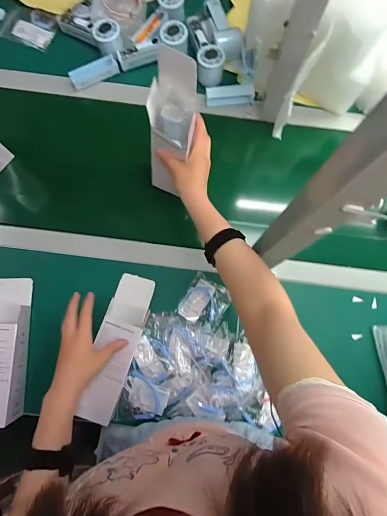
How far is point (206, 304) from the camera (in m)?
0.62
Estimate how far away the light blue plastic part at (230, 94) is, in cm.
69.1
